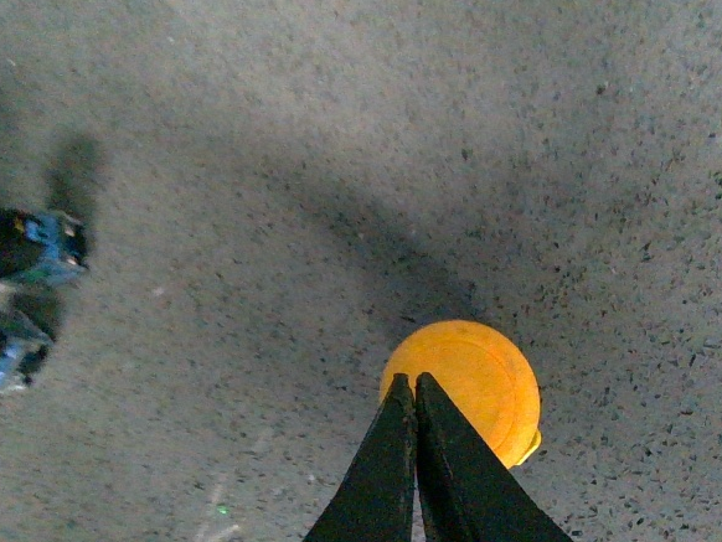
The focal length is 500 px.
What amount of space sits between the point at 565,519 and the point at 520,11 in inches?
7.99

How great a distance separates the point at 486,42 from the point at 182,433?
21.7 cm

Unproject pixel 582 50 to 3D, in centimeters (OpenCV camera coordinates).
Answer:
(9.0, -9.0, 19.9)

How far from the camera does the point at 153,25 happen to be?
0.895 ft

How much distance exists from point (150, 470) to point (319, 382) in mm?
90

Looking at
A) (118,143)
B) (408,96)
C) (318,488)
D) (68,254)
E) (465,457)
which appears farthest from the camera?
(118,143)

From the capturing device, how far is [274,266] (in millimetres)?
223

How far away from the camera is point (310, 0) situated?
0.803 feet

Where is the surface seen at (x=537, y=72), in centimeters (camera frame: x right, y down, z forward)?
(7.3, -8.2, 20.3)

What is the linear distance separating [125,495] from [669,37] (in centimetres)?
30.0

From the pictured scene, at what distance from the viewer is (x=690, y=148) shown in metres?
0.180

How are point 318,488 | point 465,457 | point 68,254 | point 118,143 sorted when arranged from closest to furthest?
point 465,457 → point 318,488 → point 68,254 → point 118,143

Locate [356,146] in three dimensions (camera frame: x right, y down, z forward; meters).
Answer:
(-0.002, -0.056, 0.222)

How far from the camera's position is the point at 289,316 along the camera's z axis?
0.216 m

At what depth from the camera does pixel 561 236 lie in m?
0.188

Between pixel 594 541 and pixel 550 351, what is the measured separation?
0.066 m

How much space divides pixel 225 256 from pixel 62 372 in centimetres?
10.3

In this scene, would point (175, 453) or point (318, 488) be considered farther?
point (175, 453)

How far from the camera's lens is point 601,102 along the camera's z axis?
0.633ft

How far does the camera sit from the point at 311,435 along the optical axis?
0.203 metres

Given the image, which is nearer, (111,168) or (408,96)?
(408,96)

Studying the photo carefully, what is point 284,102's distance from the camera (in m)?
0.238
